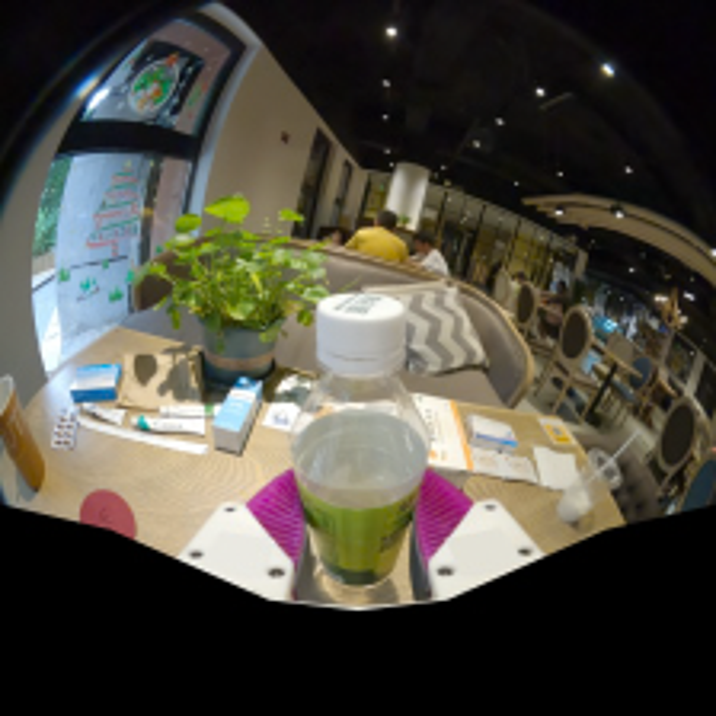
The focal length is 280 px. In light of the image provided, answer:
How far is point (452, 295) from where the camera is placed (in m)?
1.24

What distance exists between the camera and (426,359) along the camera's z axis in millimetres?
1120

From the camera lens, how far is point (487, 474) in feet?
1.22

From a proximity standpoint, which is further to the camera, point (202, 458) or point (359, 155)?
point (359, 155)

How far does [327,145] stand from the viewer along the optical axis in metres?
3.26

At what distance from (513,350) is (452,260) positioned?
5205 mm

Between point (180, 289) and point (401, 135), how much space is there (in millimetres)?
4979

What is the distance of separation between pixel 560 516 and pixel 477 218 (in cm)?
627.1

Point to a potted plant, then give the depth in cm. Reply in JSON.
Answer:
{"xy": [231, 282], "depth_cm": 33.6}

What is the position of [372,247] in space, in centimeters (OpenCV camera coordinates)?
(9.3, -80.2, 195.4)

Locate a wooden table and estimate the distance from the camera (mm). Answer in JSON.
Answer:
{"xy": [145, 465], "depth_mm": 241}

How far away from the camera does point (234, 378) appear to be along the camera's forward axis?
0.41 meters

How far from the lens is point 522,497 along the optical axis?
1.100ft

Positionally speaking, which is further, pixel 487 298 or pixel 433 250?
pixel 433 250

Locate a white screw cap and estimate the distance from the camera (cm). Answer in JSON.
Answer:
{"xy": [362, 330], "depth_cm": 8.1}

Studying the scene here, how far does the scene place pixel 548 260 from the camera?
5257mm

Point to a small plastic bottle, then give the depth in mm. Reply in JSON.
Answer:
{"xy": [359, 449], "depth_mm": 88}

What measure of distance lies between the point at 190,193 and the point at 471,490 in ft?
6.32

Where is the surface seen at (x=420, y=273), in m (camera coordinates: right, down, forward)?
(0.308, -0.423, 1.356)

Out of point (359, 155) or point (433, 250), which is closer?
point (433, 250)

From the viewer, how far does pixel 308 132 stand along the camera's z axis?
2.39 m
